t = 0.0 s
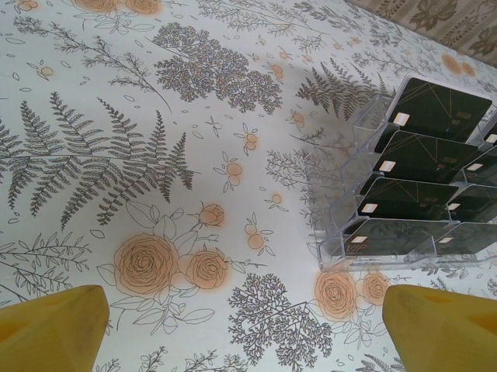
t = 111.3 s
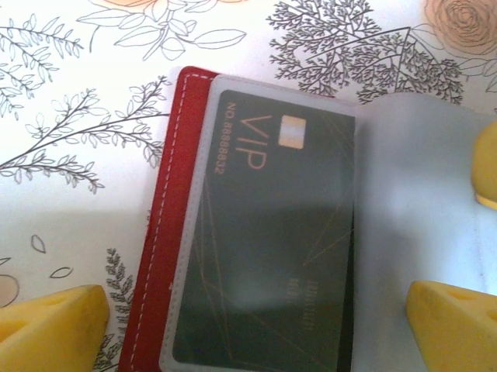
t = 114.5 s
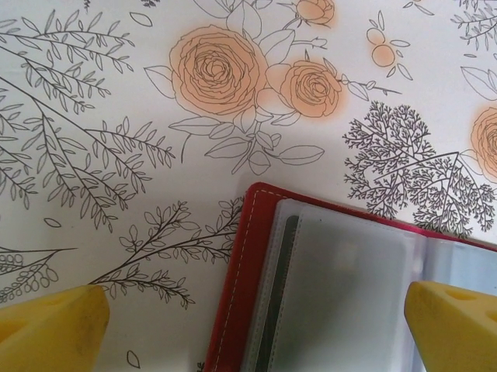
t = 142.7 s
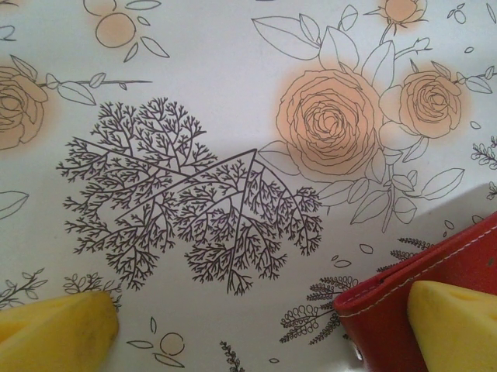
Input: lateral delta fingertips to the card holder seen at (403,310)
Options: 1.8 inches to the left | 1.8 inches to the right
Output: 1.8 inches to the right
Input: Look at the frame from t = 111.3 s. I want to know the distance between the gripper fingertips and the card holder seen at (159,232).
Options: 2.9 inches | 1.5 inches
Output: 1.5 inches
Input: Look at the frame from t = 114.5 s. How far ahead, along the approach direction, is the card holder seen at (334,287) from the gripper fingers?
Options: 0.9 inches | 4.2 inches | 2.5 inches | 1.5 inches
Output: 0.9 inches
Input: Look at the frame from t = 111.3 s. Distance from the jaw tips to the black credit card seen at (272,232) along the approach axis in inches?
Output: 0.4 inches
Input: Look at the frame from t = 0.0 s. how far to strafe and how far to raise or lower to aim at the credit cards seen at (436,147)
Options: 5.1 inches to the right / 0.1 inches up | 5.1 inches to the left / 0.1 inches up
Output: 5.1 inches to the right / 0.1 inches up
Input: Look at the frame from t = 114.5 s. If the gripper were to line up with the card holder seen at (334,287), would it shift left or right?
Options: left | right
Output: right
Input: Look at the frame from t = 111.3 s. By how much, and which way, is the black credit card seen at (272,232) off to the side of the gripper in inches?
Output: 0.2 inches to the right
